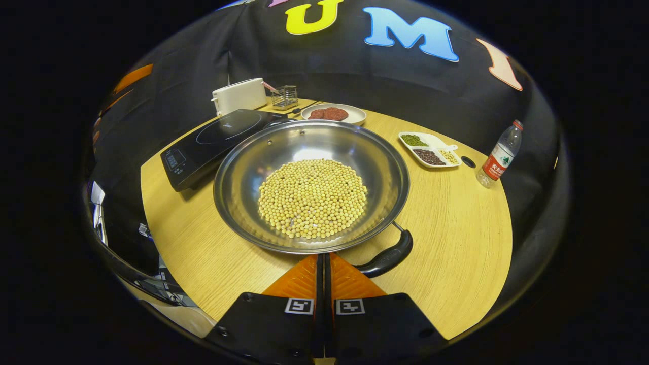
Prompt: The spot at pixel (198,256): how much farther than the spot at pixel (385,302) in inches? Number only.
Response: 4.3

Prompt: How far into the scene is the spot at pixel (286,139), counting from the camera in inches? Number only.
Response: 11.4

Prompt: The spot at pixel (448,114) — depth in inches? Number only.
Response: 17.0

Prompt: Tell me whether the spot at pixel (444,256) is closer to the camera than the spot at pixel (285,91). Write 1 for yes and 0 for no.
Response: 1

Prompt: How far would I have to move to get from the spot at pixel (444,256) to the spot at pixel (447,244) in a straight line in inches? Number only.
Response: 1.0

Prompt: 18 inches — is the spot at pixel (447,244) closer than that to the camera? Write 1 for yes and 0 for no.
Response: 1

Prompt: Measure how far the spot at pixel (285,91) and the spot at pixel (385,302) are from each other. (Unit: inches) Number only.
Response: 29.3

